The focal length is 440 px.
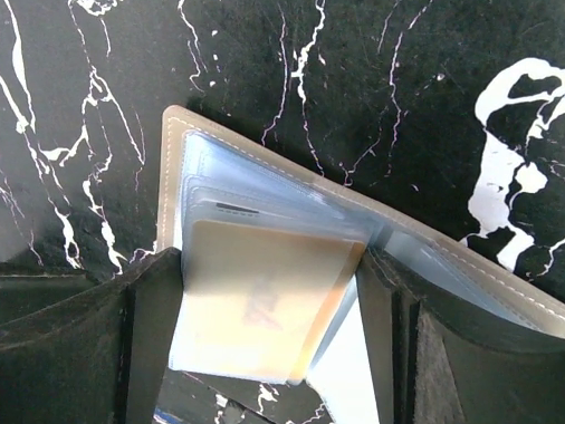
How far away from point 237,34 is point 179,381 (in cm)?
22.6

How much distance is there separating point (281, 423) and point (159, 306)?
156 mm

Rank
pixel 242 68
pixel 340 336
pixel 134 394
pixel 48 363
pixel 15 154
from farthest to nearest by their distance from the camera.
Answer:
pixel 15 154 > pixel 340 336 > pixel 242 68 > pixel 134 394 > pixel 48 363

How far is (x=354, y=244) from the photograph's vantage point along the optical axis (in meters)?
0.138

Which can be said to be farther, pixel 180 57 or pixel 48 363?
pixel 180 57

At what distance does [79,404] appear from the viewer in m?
0.074

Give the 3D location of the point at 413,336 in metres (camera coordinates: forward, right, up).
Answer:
(0.089, 0.027, -0.025)

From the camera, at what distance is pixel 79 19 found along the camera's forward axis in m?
0.160

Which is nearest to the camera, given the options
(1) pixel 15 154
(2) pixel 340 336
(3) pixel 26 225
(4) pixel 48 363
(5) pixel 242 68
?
(4) pixel 48 363

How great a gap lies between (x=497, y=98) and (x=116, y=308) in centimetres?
10.2

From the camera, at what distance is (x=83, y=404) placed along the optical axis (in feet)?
0.247

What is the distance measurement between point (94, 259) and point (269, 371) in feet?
0.426

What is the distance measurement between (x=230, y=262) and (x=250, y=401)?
0.138 m

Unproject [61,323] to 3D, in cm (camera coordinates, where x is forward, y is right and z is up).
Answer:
(8.1, -4.0, -2.0)

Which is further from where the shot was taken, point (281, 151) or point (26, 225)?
point (26, 225)

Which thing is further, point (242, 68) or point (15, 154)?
point (15, 154)

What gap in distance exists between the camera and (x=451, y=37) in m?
0.105

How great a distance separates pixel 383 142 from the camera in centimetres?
12.8

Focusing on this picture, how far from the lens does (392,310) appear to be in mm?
105

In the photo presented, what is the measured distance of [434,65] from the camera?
0.110m

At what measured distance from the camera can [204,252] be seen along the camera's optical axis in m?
0.138

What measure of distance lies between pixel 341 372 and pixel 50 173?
0.170 m

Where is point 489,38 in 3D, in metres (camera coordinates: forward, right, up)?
(0.101, 0.049, 0.041)
